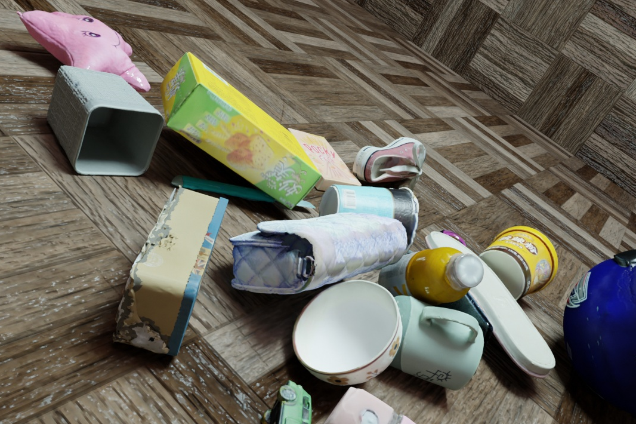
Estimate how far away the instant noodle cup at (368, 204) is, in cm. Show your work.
Endpoints: (324, 192), (417, 228)
Real size: about 14.5 cm
Size in pixels = sqrt((417 - 324)^2 + (228 - 192)^2) = 100 px
Focal length: about 550 px
Distance = focal length * real size / size in pixels = 550 * 14.5 / 100 = 79.8 cm
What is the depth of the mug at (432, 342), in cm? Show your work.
Endpoints: (396, 296), (462, 387)
Real size: about 12.8 cm
Size in pixels = sqrt((462 - 396)^2 + (387 - 296)^2) = 112 px
Distance = focal length * real size / size in pixels = 550 * 12.8 / 112 = 62.9 cm
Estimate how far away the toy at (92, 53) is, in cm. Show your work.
Endpoints: (17, 12), (149, 89)
Real size: about 22.1 cm
Size in pixels = sqrt((149 - 17)^2 + (89 - 12)^2) = 153 px
Distance = focal length * real size / size in pixels = 550 * 22.1 / 153 = 79.4 cm
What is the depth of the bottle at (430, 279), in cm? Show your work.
Endpoints: (378, 282), (483, 267)
Real size: about 13.0 cm
Size in pixels = sqrt((483 - 378)^2 + (282 - 267)^2) = 106 px
Distance = focal length * real size / size in pixels = 550 * 13.0 / 106 = 67.5 cm
